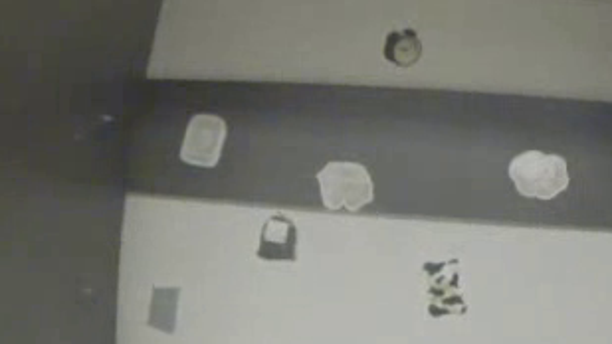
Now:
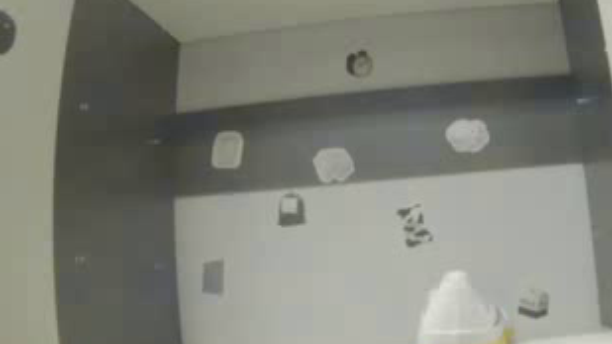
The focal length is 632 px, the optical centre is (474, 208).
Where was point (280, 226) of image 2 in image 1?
[260, 258]
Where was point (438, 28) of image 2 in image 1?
[523, 15]
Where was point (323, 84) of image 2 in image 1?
[351, 69]
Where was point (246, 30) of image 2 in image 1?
out of view
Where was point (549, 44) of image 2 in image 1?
out of view
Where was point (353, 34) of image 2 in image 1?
[403, 5]
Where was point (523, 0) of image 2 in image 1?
out of view
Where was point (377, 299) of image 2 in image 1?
out of view
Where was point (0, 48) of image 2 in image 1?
out of view
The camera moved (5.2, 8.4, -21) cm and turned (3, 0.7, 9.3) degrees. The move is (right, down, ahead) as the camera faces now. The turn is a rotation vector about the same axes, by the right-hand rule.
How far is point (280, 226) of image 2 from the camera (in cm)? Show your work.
Match in image 1: (260, 258)
Lens distortion: too large to triangulate
Depth by eye ≈ 73.4 cm
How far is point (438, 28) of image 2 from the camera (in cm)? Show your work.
Match in image 1: (523, 15)
Lens distortion: too large to triangulate
Depth by eye ≈ 76.2 cm
